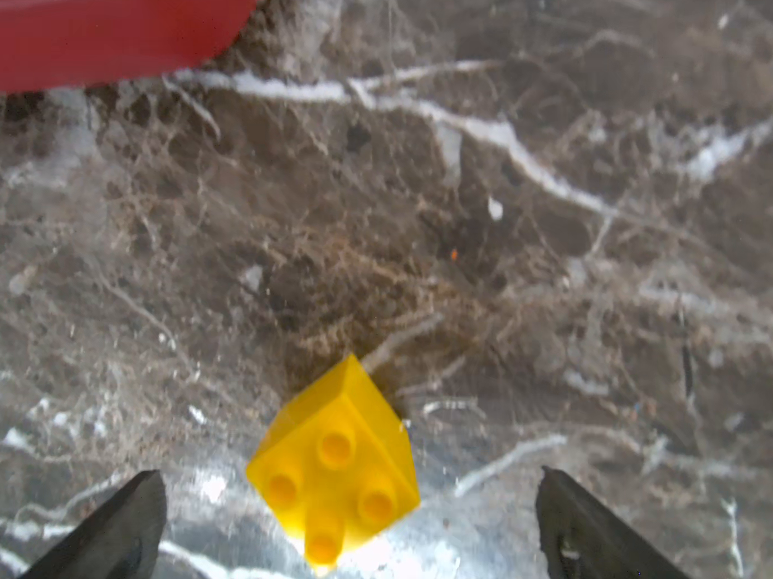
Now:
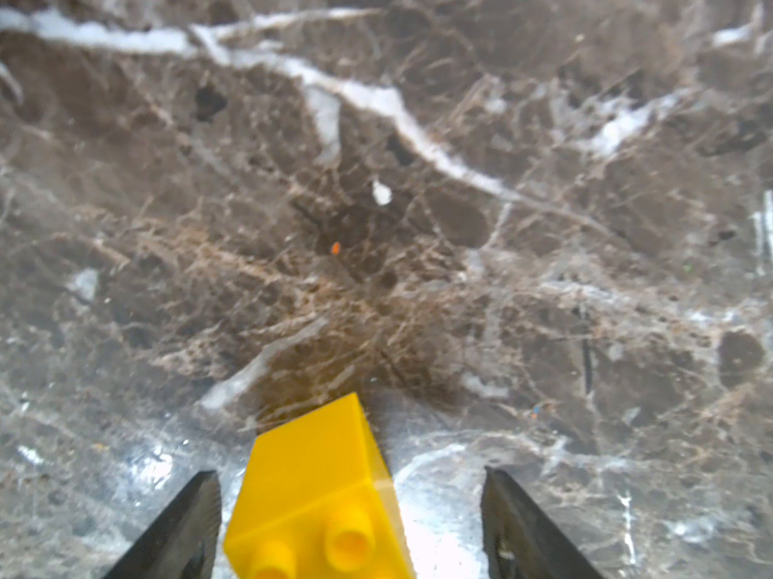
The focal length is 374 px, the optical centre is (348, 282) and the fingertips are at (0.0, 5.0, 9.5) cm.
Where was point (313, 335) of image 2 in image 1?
[431, 328]
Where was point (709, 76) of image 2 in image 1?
out of view
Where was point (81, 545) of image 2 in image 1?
[228, 497]
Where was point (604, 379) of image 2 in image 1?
[705, 384]
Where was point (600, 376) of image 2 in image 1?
[700, 381]
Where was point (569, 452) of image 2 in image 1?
[670, 453]
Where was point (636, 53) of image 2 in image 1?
[730, 87]
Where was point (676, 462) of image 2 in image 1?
out of view
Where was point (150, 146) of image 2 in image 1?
[310, 171]
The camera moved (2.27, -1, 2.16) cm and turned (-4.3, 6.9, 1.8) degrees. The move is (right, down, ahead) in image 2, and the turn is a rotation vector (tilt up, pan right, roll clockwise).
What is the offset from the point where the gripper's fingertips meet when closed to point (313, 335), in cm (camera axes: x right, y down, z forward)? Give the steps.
Match in image 1: (431, 328)
Lens distortion: small
With the camera's turn undone = (431, 328) rotated by (4.3, -6.9, -1.8) degrees = (385, 297)
Parallax in x = 385 - 313 = 72 px
Pixels from centre = 385 - 348 = 37 px
Depth = (focal length * move right - pixels from centre * move ahead) / parallax = (374 * 2.27 - 37 * 2.16) / 72 = (848.98 - 79.92) / 72 = 769.06 / 72 = 10.7 cm
Right of the camera = (x - centre x) * depth / focal length = (313 - 348) * 10.7 / 374 = -1.0 cm
Down from the camera = (y - centre y) * depth / focal length = (335 - 282) * 10.7 / 374 = 1.5 cm
Offset = (right, down, depth) - fingertips = (-1.0, 1.5, 10.7) - (0.0, 5.0, 9.5) = (-1.0, -3.5, 1.2) cm
If I closed now, would that point be between the fingertips? no
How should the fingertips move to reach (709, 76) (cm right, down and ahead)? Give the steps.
Match in image 1: out of view, so can't triangulate
Depth by eye ~ 10.3 cm
Right of the camera ~ 10.0 cm
Down from the camera ~ -5.4 cm
Offset = (right, down, depth) - fingertips = (10.0, -5.4, 10.3) - (0.0, 5.0, 9.5) = (10.0, -10.4, 0.8) cm
If I closed now, would that point be between the fingertips? no
